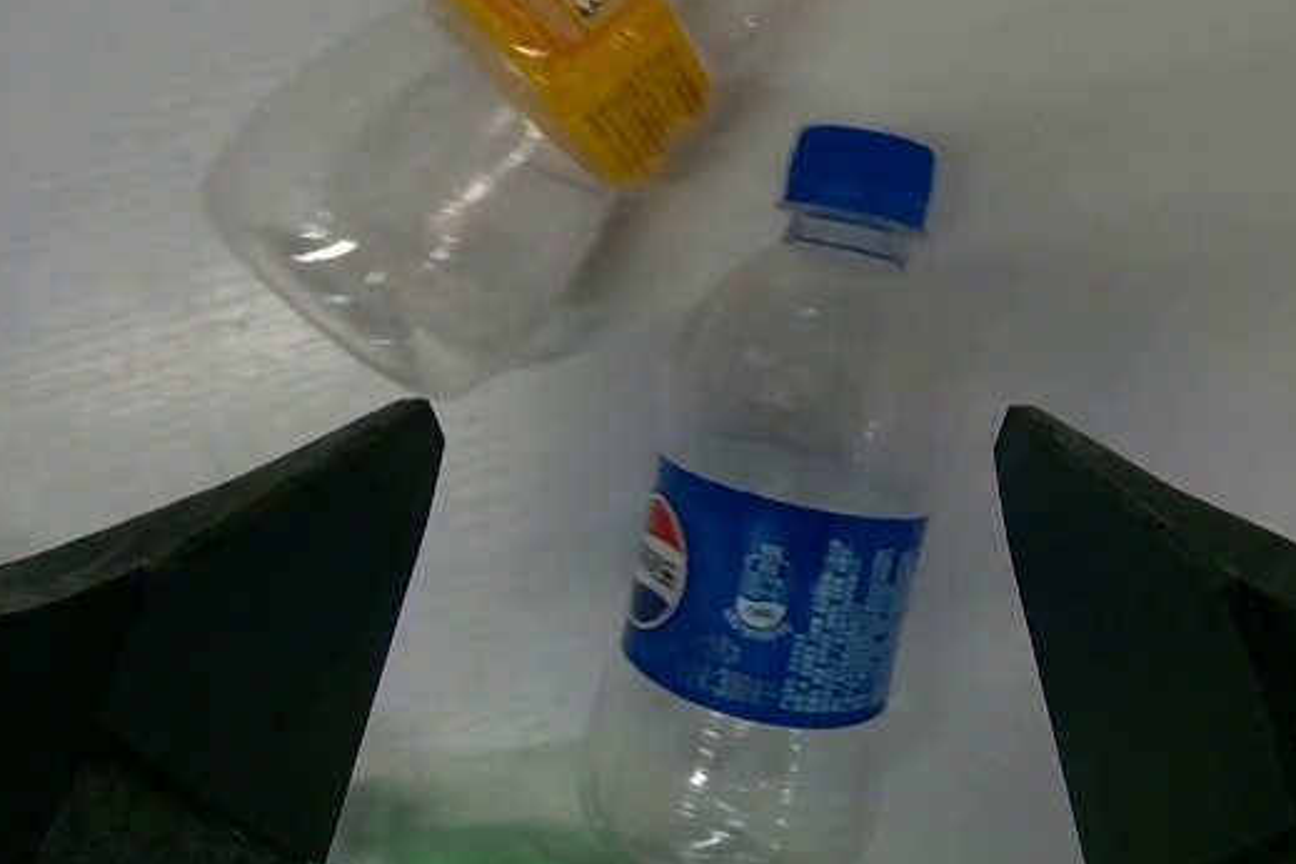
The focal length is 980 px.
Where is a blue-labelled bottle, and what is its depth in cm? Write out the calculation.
Position in the image: (732, 742)
Edge pixels: (651, 502), (919, 548)
Size in the image = sqrt((919 - 651)^2 + (548 - 502)^2) = 272 px
Actual size ≈ 5.3 cm
Depth = focal length * actual size / size in the image = 980 * 5.3 / 272 = 19.1 cm
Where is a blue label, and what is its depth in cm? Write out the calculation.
Position in the image: (770, 605)
Edge pixels: (636, 573), (896, 634)
Size in the image = sqrt((896 - 636)^2 + (634 - 573)^2) = 267 px
Actual size ≈ 5.2 cm
Depth = focal length * actual size / size in the image = 980 * 5.2 / 267 = 19.1 cm
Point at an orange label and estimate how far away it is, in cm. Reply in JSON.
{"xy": [583, 43], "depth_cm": 17.2}
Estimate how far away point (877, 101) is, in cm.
23.1
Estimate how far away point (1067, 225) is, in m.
0.236
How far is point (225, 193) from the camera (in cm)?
22.1
